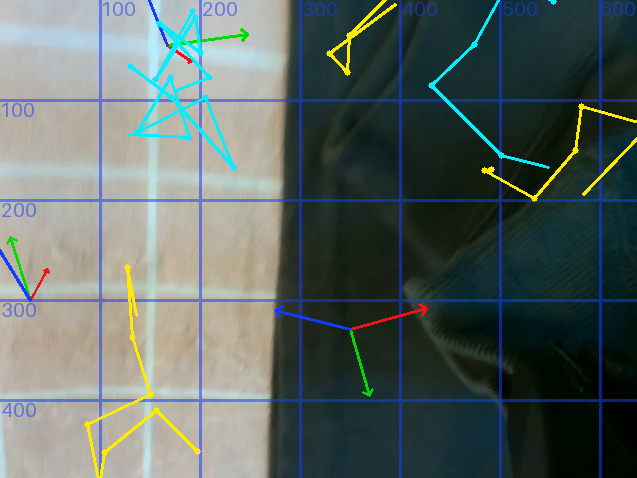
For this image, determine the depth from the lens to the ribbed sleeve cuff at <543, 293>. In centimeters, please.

14.0 centimeters

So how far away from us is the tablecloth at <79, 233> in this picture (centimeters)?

19.2 centimeters

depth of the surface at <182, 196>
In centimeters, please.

18.9 centimeters

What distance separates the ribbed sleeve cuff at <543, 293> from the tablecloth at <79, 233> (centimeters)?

13.9 centimeters

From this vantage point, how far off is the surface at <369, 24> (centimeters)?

17.5 centimeters

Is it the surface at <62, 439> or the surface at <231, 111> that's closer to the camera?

the surface at <231, 111>

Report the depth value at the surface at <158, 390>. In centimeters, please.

20.9 centimeters

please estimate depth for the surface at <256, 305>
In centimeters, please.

20.1 centimeters

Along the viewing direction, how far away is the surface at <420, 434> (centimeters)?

20.5 centimeters

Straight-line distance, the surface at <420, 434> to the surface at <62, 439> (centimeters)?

12.5 centimeters

